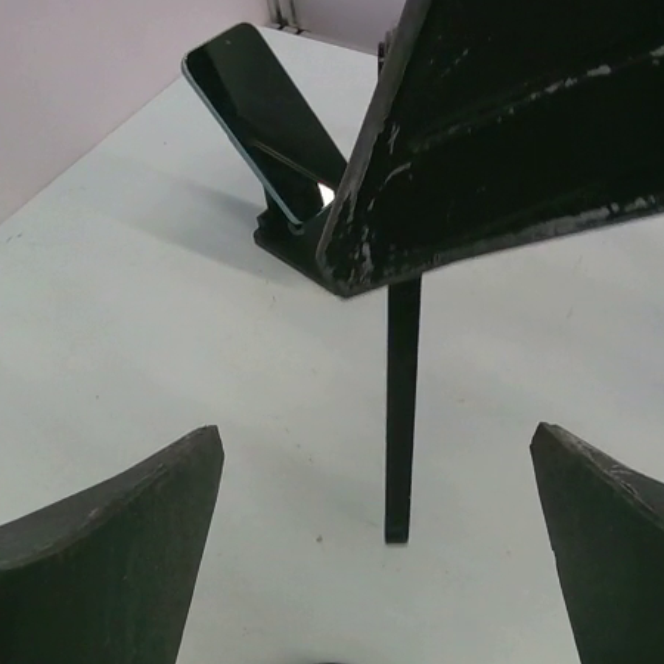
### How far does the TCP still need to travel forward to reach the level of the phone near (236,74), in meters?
0.351m from the fingertips.

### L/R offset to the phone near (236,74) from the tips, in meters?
Best guess: 0.109m to the left.

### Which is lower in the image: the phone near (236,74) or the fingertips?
The fingertips are lower in the image.

